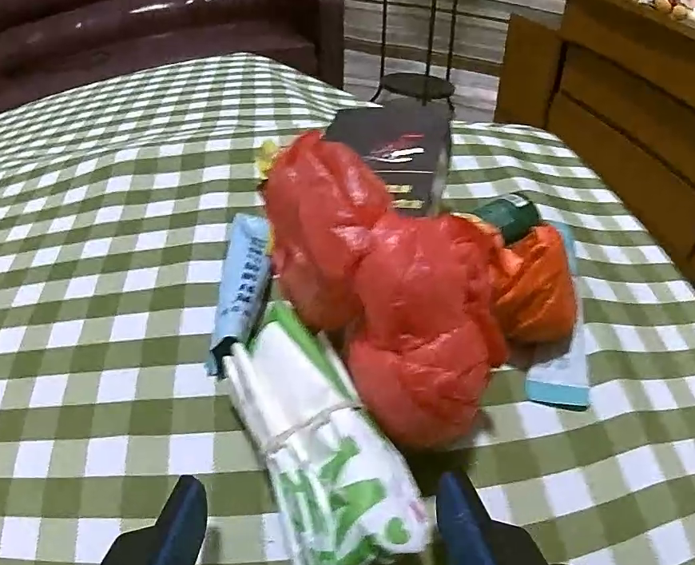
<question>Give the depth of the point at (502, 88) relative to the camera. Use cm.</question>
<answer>163.8 centimetres</answer>
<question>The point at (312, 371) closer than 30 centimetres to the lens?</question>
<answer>Yep</answer>
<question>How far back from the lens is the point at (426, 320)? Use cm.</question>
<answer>11.5 centimetres</answer>
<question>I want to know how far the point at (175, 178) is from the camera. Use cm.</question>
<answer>22.6 centimetres</answer>
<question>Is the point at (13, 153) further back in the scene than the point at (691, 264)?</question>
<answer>Nope</answer>
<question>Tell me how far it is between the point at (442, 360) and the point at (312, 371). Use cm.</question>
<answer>3.5 centimetres</answer>
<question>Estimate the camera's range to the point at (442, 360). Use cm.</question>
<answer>11.2 centimetres</answer>
